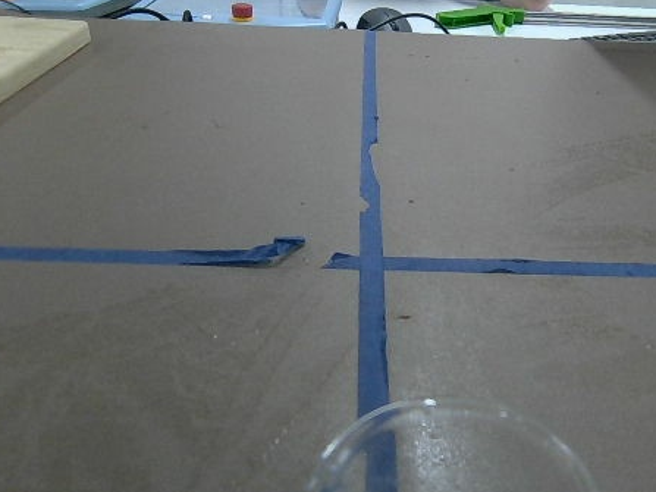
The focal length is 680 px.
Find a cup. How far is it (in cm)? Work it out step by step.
Pixel: (430, 479)
Endpoints: (310, 480), (592, 480)
Span in the image = 592 - 310 = 282 px
Real span ~ 8.1 cm
Distance from the camera = focal length * real span / span in the image = 680 * 8.1 / 282 = 19.5 cm
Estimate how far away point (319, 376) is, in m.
0.232
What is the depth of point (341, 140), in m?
0.414
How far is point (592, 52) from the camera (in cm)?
62.1
